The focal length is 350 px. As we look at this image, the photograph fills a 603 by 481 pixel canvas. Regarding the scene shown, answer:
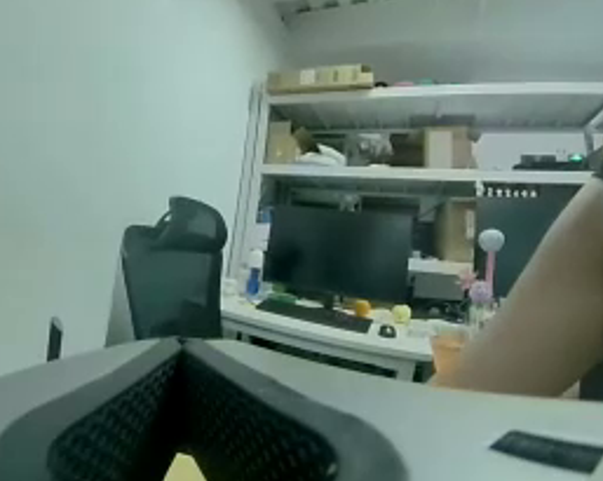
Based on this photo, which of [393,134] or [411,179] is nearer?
[411,179]

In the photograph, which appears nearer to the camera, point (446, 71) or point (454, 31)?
point (454, 31)

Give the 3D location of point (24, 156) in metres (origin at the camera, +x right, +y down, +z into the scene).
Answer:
(-0.513, -0.143, 0.519)

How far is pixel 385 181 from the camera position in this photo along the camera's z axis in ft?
6.313

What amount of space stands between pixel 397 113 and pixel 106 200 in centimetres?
174.5

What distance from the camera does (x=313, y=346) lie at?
4.030 ft

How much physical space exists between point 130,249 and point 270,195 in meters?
1.375

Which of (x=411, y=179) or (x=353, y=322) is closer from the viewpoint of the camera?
(x=353, y=322)

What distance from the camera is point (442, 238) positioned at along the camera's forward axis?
1.873 m

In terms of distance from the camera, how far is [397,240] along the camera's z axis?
1.522 metres

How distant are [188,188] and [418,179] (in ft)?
3.595

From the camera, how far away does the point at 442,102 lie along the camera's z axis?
181.8cm

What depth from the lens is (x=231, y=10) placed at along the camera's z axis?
1598 millimetres

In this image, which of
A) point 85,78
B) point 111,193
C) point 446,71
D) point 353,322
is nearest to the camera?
point 85,78

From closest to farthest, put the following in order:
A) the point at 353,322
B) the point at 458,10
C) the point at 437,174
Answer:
the point at 353,322 → the point at 437,174 → the point at 458,10

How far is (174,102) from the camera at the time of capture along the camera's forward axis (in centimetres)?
125.0

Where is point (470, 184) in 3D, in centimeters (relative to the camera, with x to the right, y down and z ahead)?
(91.2, -27.0, 192.9)

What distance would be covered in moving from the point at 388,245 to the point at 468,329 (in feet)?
1.621

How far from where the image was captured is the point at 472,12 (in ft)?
7.157

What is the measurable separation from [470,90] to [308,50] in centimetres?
128.6

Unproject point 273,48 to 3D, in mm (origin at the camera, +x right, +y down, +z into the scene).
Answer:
(-135, -1292, 2200)

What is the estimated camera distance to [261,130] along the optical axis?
1909 millimetres

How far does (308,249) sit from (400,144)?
1129 millimetres
